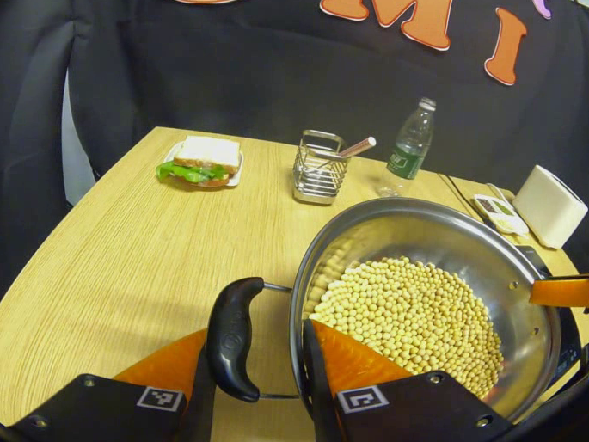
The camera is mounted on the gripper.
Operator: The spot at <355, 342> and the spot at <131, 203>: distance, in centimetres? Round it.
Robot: 34 cm.
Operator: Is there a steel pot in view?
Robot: Yes.
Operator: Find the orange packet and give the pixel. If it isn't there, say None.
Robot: None
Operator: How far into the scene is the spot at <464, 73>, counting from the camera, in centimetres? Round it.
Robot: 56 cm.
